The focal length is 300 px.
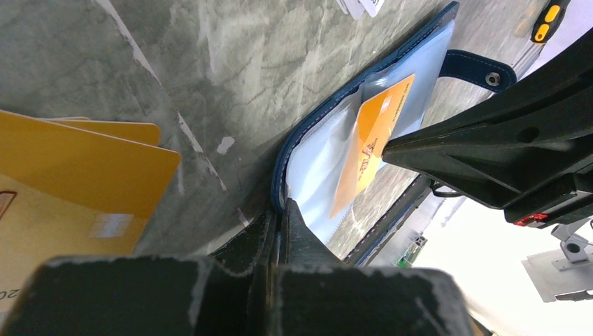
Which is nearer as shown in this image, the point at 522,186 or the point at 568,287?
the point at 522,186

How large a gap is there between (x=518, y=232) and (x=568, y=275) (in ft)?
1.937

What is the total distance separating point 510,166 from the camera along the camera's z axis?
176mm

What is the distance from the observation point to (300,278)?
1.29 inches

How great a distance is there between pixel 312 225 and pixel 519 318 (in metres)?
2.232

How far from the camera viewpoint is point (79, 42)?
0.061 meters

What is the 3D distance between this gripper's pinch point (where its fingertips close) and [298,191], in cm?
1.0

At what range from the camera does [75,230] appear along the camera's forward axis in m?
0.080

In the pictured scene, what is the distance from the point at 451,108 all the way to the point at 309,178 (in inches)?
9.53

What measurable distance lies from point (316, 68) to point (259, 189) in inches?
2.27

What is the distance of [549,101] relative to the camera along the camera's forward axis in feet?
0.473

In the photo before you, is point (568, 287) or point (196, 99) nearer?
point (196, 99)

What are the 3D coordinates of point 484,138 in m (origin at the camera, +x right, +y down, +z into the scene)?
(0.101, -0.017, 0.160)

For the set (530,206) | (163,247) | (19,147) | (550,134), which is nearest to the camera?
(19,147)

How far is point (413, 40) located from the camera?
0.159 meters

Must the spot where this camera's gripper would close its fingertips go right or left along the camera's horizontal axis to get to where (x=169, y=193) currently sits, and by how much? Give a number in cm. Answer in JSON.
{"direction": "left", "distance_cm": 3.6}

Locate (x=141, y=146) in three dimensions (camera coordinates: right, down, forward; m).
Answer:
(-0.042, -0.006, 0.081)

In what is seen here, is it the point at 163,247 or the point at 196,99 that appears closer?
the point at 196,99

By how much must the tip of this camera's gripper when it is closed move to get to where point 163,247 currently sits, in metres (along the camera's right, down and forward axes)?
(-0.043, 0.012, -0.037)

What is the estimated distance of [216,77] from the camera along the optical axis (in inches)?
3.50

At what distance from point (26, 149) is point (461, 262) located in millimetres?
2104

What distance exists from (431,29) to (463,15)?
61 mm

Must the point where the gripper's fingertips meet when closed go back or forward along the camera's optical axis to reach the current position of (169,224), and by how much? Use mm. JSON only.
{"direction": "back", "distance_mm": 41}

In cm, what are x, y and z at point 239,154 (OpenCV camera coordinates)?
(-2.1, -0.6, 11.5)

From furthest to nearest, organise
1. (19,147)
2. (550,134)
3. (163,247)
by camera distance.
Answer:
(550,134), (163,247), (19,147)

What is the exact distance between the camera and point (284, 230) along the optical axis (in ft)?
0.328

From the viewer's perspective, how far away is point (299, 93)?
0.121 metres
